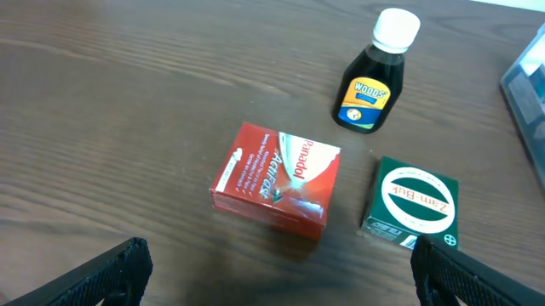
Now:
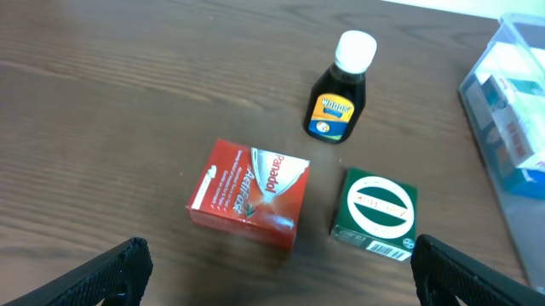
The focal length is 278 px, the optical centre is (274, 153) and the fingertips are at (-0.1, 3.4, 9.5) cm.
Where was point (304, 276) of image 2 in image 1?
[333, 270]
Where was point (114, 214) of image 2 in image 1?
[135, 195]
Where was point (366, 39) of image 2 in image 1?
[409, 16]
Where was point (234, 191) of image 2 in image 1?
[260, 175]
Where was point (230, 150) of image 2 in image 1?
[256, 134]
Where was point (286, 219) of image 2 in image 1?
[315, 207]
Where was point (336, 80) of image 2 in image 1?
[373, 61]
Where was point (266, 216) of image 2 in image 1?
[294, 202]
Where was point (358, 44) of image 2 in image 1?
[400, 21]
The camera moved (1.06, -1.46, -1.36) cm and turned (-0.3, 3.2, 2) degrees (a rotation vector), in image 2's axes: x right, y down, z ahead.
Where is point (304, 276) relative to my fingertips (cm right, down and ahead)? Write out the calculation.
In image 1: (333, 270)
Lens distortion: small
Corrected for the turn = (333, 270) rotated by (0.3, -3.2, -2) degrees = (321, 265)
Shift in x = 321 − 304 = 17 px
Pixels from centre = 321 − 274 = 47 px
Depth = (focal length × move right − pixels from centre × move ahead) ÷ shift = (278 × 1.06 − 47 × (-1.36)) ÷ 17 = (294.68 − (-63.92)) ÷ 17 = 358.6 ÷ 17 = 21.1 cm
Right of the camera ≈ 2.3 cm
Down from the camera ≈ 9.5 cm
Offset = (right, down, depth) − fingertips = (2.3, 9.5, 21.1) − (-0.1, 3.4, 9.5) = (2.4, 6.1, 11.6) cm
Would closing now pinch that exact spot? no
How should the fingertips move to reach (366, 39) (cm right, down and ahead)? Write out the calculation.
In image 1: (409, 16)
Lens distortion: small
Corrected for the turn = (409, 16) rotated by (0.3, -3.2, -2) degrees = (386, 13)
Shift in y = 13 − 39 = -26 px
Pixels from centre = 13 − 153 = -140 px
Depth = (focal length × move down − pixels from centre × move ahead) ÷ shift = (278 × (-1.46) − (-140) × (-1.36)) ÷ (-26) = (-405.88 − 190.4) ÷ (-26) = -596.28 ÷ (-26) = 22.9 cm
Right of the camera = (x − centre x) × depth ÷ focal length = (366 − 274) × 22.9 ÷ 278 = 7.6 cm
Down from the camera = (y − centre y) × depth ÷ focal length = (39 − 153) × 22.9 ÷ 278 = -9.4 cm
Offset = (right, down, depth) − fingertips = (7.6, -9.4, 22.9) − (-0.1, 3.4, 9.5) = (7.7, -12.8, 13.4) cm
Would closing now pinch that exact spot? no
